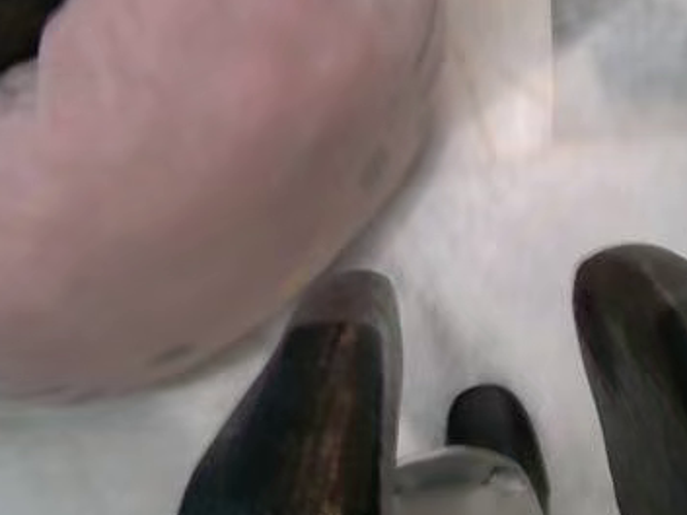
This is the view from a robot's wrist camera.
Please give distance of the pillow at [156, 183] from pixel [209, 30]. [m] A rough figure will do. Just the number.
0.08
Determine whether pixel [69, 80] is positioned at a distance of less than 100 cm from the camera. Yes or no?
yes
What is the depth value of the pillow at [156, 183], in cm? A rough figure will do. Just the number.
42
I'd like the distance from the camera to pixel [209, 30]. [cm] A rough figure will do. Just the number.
40
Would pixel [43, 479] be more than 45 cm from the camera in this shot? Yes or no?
yes
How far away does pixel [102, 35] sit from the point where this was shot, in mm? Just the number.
397
